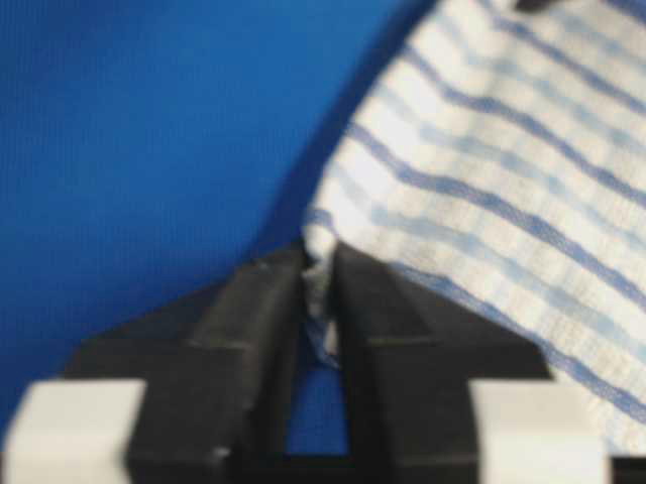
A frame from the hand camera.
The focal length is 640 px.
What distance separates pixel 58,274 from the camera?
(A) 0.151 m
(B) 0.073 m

(A) 0.151 m

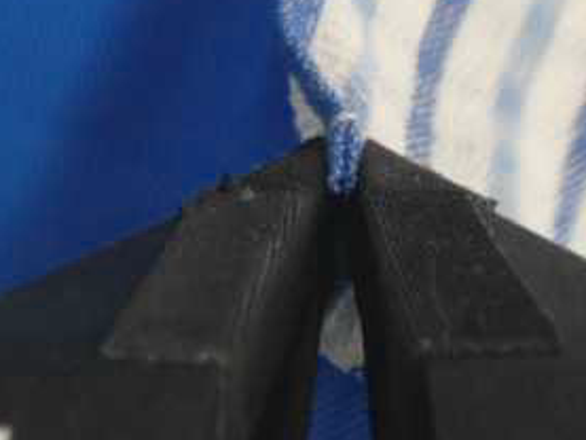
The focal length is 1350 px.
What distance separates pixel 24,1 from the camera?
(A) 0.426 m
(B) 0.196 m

(B) 0.196 m

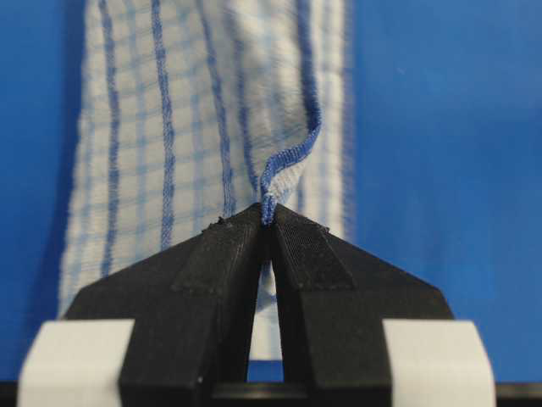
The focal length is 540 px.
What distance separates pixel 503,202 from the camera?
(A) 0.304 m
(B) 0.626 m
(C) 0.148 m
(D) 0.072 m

(A) 0.304 m

